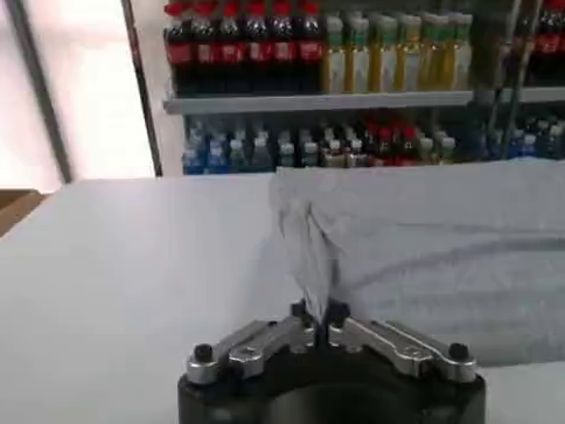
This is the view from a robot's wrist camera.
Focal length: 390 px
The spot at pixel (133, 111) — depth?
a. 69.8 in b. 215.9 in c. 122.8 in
a.
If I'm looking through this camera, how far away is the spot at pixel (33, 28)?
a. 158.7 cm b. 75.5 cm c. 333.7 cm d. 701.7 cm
a.
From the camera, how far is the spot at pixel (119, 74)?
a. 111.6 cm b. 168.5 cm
b.
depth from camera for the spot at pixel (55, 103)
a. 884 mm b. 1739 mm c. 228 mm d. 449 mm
b.
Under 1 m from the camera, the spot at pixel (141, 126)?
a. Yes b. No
b.
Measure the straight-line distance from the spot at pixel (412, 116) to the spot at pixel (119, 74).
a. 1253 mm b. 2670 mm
a.
